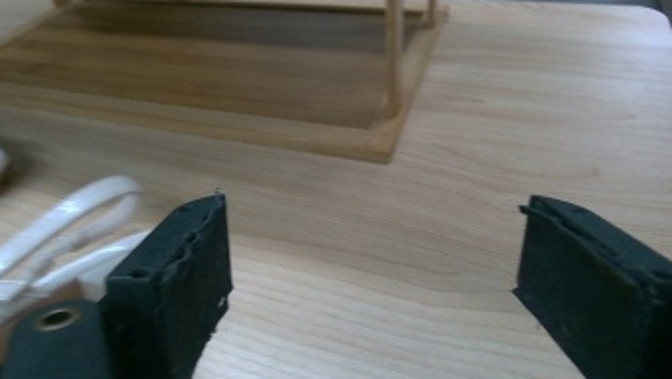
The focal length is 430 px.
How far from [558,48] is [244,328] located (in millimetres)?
329

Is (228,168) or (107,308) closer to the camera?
(107,308)

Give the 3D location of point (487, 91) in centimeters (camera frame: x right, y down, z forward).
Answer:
(11.3, -7.3, 32.1)

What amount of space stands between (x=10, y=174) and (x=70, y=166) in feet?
0.145

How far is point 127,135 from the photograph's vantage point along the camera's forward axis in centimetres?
32.8

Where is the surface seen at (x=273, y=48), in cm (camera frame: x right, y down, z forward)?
(-5.8, -13.2, 40.2)

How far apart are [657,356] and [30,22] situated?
24.93 inches

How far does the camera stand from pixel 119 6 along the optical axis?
517mm

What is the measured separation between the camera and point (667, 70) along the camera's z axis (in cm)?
31.8

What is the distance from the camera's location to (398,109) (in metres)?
0.295

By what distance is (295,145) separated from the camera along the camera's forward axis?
298 millimetres

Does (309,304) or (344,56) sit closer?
(309,304)

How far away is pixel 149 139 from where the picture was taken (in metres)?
0.321

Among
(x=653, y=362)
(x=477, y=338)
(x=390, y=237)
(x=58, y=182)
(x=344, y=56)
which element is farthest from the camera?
(x=344, y=56)

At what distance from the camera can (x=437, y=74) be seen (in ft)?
1.133

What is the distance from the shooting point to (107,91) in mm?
374

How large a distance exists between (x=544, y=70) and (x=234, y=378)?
310 mm

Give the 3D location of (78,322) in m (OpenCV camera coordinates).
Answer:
(-0.036, 0.019, 0.060)

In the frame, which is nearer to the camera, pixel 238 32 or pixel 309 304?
pixel 309 304

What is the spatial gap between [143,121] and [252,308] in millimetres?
201

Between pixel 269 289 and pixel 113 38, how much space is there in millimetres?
375

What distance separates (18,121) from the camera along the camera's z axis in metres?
0.360

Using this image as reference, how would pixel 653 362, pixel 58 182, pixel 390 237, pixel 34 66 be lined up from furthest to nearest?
pixel 34 66 → pixel 58 182 → pixel 390 237 → pixel 653 362
